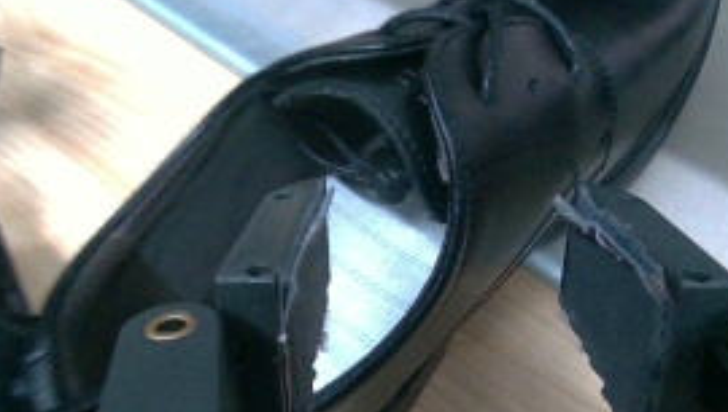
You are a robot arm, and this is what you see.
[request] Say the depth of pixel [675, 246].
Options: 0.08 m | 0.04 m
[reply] 0.08 m
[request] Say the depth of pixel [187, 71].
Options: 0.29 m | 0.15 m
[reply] 0.29 m
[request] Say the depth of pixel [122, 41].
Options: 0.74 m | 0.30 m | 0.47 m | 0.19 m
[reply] 0.30 m
